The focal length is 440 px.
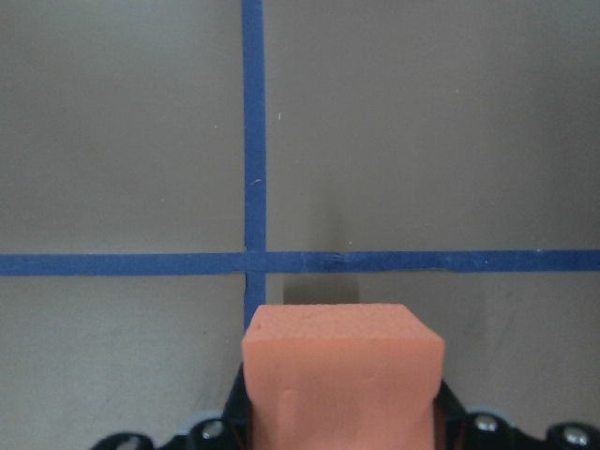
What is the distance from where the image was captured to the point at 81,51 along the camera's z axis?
0.203m

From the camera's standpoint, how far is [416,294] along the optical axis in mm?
198

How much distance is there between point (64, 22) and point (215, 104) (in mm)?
82

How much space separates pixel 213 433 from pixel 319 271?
0.332 feet

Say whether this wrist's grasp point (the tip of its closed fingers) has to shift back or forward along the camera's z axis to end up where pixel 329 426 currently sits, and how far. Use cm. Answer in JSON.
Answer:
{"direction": "back", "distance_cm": 3.4}

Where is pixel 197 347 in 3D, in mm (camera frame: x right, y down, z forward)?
(-47, 55, 198)

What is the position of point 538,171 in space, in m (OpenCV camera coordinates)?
(0.109, -0.026, 0.200)

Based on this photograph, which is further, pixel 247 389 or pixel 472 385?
pixel 472 385

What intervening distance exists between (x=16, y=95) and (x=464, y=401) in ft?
0.821

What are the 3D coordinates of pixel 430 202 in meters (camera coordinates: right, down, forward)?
(0.059, -0.011, 0.199)

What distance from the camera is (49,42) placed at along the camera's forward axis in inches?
8.02

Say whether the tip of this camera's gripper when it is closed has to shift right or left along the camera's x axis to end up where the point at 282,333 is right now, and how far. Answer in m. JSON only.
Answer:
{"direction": "left", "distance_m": 0.018}

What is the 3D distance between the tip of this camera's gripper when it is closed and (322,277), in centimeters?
5.1

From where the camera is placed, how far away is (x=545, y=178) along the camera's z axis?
200 mm

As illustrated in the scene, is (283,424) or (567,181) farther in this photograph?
(567,181)

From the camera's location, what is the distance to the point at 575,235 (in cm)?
19.8

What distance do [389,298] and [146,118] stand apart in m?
0.139

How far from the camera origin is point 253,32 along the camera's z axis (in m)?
0.203

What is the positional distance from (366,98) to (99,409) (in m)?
0.187

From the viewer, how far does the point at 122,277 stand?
0.653ft

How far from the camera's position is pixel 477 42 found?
20.2 centimetres

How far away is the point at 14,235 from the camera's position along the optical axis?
20.0 centimetres

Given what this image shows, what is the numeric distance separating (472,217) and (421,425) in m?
0.115

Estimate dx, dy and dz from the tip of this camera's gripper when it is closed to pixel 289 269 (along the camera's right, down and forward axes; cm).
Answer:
(-1.8, -3.8, 3.8)

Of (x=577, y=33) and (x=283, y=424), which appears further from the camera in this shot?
(x=577, y=33)
